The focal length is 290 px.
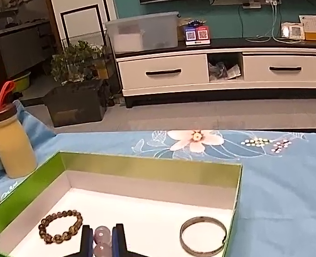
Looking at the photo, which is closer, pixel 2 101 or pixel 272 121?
pixel 2 101

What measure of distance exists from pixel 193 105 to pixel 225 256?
1.765m

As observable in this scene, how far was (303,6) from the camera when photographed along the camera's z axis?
1822mm

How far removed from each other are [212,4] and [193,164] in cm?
190.7

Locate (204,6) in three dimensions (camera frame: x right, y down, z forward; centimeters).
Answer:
(36.9, -90.6, 196.8)

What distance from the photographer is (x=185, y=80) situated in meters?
1.896

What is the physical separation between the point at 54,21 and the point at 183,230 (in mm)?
2208

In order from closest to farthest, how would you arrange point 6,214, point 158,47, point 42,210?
point 6,214, point 42,210, point 158,47

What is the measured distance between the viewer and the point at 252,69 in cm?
181.1

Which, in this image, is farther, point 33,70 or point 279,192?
point 33,70

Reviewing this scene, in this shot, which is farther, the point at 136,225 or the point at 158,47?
the point at 158,47

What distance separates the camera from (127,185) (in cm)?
40.5

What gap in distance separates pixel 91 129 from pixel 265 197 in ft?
5.148

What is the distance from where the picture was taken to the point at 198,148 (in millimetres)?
534

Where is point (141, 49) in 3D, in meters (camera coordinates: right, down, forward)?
(-0.097, -0.536, 1.873)

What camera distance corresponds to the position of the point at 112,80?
82.99 inches

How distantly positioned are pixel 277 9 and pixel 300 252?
2.032 metres

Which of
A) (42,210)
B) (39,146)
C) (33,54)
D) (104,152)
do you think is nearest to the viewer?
(42,210)

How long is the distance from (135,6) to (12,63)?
6.060 feet

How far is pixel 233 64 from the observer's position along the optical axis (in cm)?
194.3

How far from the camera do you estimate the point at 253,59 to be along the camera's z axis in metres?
1.779

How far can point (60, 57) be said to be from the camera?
1.980 metres

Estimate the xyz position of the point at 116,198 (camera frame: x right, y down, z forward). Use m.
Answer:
(-0.061, 0.105, 0.417)
